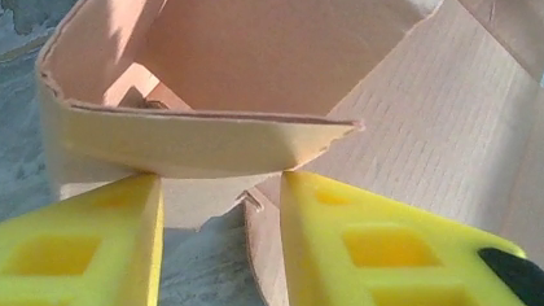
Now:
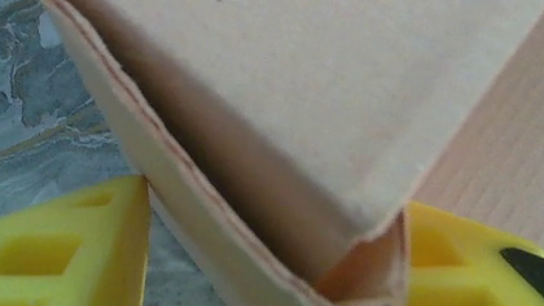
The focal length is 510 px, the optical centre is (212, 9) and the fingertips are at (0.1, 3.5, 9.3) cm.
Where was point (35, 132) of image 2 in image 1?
[28, 40]
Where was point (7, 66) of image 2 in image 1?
out of view
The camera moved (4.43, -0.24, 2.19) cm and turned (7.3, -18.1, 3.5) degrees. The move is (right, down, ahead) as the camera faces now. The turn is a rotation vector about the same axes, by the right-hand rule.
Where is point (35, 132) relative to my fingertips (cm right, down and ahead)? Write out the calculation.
In image 1: (28, 40)
Lens distortion: small
Corrected for the turn = (28, 40) rotated by (-7.3, 18.1, -3.5) degrees = (199, 109)
Parallax in x = 199 − 35 = 164 px
Pixels from centre = 199 − 212 = -13 px
Depth = (focal length × move right − pixels from centre × move ahead) / parallax = (510 × 4.43 − (-13) × 2.19) / 164 = (2259.3 − (-28.47)) / 164 = 2287.77 / 164 = 13.9 cm
Right of the camera = (x − centre x) × depth / focal length = (35 − 212) × 13.9 / 510 = -4.8 cm
Down from the camera = (y − centre y) × depth / focal length = (132 − 9) × 13.9 / 510 = 3.4 cm
Offset = (right, down, depth) − fingertips = (-4.8, 3.4, 13.9) − (0.1, 3.5, 9.3) = (-4.9, -0.1, 4.6) cm
If I closed now, would that point be between the fingertips? no
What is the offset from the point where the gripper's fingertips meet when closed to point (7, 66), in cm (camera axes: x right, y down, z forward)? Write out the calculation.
In image 1: out of view, so can't triangulate
Depth by eye ≈ 14.7 cm
Right of the camera = (x − centre x) × depth / focal length = (7 − 212) × 14.7 / 510 = -5.9 cm
Down from the camera = (y − centre y) × depth / focal length = (66 − 9) × 14.7 / 510 = 1.6 cm
Offset = (right, down, depth) − fingertips = (-5.9, 1.6, 14.7) − (0.1, 3.5, 9.3) = (-6.0, -1.9, 5.4) cm
If I closed now, would that point be between the fingertips? no
